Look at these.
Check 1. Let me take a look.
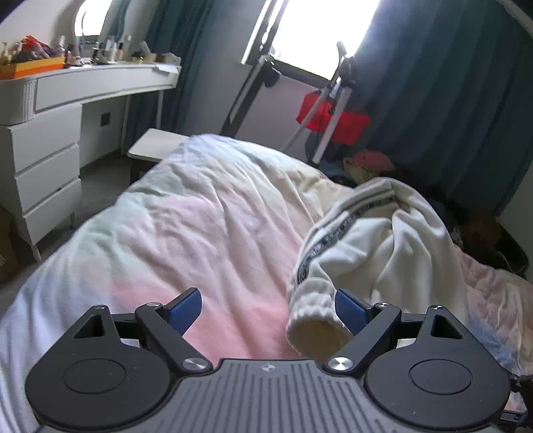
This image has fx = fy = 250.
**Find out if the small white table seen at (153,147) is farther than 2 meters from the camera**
No.

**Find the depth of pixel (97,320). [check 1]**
Its depth is about 0.08 meters.

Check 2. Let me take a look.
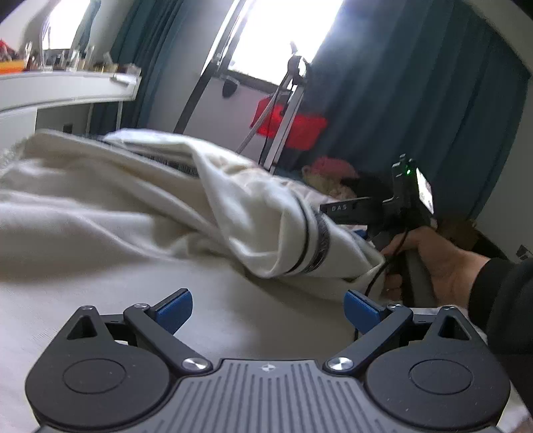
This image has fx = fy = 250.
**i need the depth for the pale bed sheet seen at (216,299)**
0.21 meters, roughly.

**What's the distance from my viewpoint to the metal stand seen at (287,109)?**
Approximately 1.01 meters.

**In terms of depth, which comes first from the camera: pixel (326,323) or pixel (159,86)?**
Pixel (326,323) is the nearer one.

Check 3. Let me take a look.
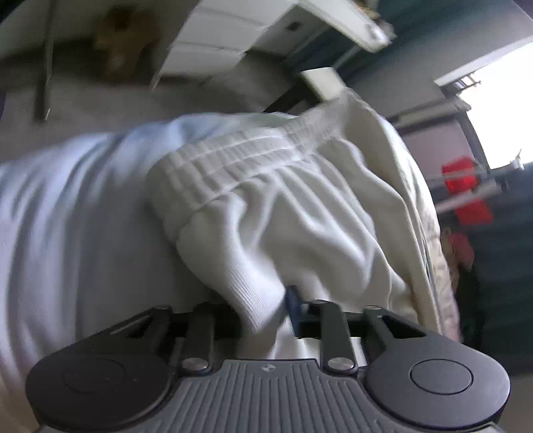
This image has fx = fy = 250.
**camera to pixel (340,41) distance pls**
Maybe 1.35 meters.

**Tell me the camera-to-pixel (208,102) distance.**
1.11 meters, roughly.

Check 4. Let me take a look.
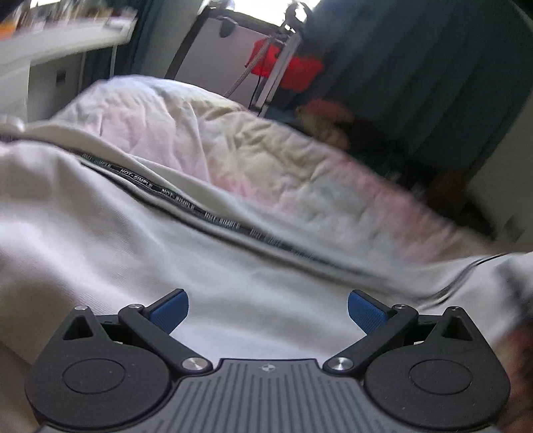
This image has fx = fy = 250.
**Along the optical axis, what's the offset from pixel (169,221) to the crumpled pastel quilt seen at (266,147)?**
0.24 meters farther.

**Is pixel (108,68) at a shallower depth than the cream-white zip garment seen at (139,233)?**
No.

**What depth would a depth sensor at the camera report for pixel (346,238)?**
It's about 0.42 meters away.

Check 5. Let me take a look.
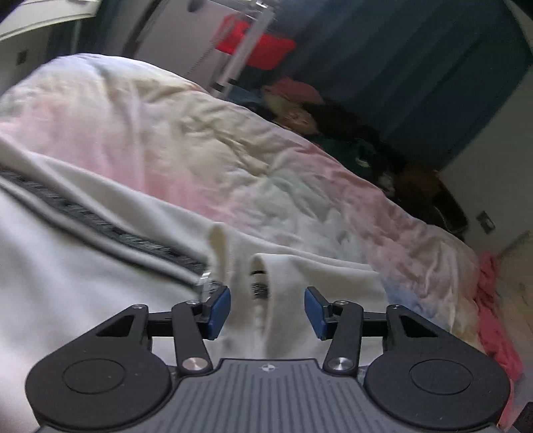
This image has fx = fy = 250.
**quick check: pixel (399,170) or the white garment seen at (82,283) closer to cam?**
The white garment seen at (82,283) is closest.

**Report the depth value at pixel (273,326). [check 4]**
Roughly 0.22 meters.

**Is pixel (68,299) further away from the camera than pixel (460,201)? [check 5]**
No.

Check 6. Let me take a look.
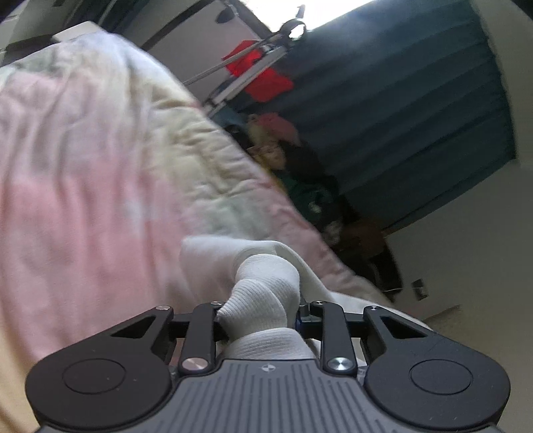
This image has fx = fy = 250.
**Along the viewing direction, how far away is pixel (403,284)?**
Pixel (403,284) sits about 1.71 meters away.

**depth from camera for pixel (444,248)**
Depth: 1.61 meters.

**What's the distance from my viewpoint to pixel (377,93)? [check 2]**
Maybe 1.33 meters.

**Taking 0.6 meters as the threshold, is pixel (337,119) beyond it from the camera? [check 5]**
Yes.

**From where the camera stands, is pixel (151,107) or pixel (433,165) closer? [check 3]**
Pixel (151,107) is closest.

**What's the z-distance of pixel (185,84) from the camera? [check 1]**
Its depth is about 1.45 meters.

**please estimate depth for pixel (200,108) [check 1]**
It's about 1.63 meters away.

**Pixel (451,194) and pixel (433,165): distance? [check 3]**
~0.55 meters

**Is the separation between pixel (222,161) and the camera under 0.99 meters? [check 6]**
Yes.

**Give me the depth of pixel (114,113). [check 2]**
It's 1.35 meters away.

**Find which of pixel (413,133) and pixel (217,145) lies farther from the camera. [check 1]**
The more distant is pixel (413,133).

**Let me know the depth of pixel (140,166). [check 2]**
0.25 meters.

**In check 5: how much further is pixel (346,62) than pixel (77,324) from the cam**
Depth difference is 1.09 meters.

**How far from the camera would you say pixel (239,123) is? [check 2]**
Roughly 1.54 meters from the viewpoint.

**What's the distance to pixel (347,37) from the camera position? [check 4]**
It's roughly 1.12 meters from the lens.

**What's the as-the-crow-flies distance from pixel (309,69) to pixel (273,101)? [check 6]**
My estimate is 0.33 meters.

